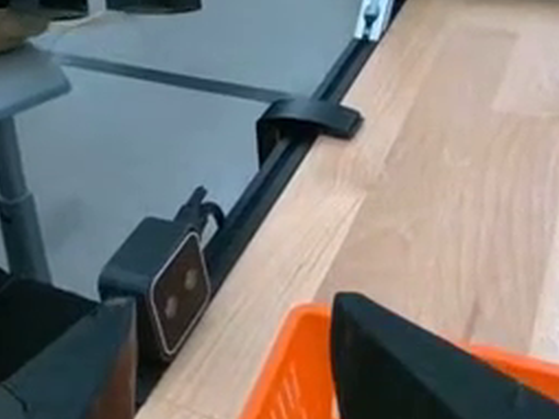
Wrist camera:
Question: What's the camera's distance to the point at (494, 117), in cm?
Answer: roughly 46.3 centimetres

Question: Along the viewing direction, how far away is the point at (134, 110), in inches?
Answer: roughly 81.0 inches

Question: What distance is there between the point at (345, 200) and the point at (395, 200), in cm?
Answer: roughly 2.7 centimetres

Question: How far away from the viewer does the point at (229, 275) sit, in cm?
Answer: roughly 35.6 centimetres

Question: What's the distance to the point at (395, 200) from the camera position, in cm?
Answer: roughly 40.2 centimetres

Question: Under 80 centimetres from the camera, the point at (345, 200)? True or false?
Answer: true

